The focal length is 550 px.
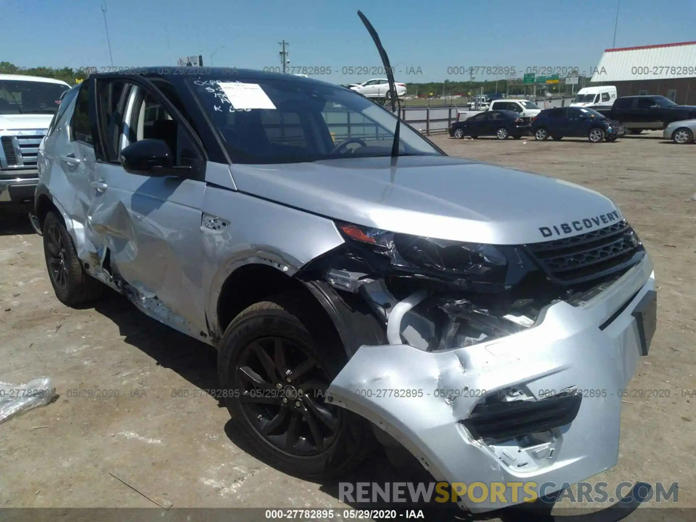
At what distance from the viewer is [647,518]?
230cm

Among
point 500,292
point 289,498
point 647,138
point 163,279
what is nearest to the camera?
point 500,292

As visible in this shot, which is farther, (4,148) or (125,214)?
(4,148)

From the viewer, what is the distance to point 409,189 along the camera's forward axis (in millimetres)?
2340

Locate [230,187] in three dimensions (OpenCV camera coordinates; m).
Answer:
(-0.55, -0.34, 2.55)

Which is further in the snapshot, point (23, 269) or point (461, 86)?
point (461, 86)

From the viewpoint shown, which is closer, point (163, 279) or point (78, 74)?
point (163, 279)

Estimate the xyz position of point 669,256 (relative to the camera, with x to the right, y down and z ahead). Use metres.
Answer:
(3.45, -0.04, 5.91)

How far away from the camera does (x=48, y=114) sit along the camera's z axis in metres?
8.24

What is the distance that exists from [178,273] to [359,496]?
141 centimetres

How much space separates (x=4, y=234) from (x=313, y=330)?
6.98 m

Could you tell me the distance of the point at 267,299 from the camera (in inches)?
95.5

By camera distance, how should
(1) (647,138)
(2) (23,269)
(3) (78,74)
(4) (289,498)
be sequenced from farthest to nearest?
(1) (647,138), (3) (78,74), (2) (23,269), (4) (289,498)

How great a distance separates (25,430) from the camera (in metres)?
2.92

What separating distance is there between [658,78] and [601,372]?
49.4 metres

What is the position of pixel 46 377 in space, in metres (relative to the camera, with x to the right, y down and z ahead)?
(-1.89, 0.73, 3.45)

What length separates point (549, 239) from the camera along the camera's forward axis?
6.89 ft

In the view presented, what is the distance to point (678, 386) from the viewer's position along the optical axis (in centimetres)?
328

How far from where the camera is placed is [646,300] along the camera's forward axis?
250cm

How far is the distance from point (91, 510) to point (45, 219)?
306 centimetres

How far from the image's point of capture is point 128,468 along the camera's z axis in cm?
261

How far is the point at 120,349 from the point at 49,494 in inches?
59.3

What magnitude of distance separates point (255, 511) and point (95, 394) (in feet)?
4.82
